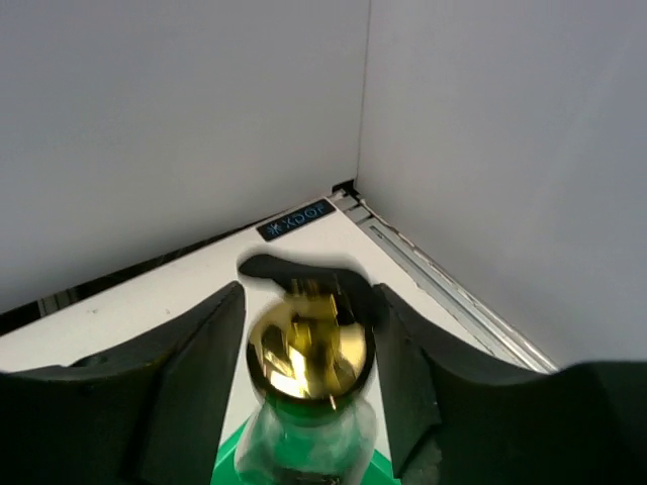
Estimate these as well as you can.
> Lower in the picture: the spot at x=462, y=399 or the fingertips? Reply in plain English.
In the picture, the spot at x=462, y=399 appears lower than the fingertips.
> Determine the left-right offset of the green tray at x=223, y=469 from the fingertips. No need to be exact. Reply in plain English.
Probably 6 cm left.
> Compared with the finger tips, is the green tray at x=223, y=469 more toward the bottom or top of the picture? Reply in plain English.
The green tray at x=223, y=469 is closer to the bottom edge than the finger tips.
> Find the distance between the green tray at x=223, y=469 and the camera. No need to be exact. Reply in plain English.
Somewhere near 26 cm.
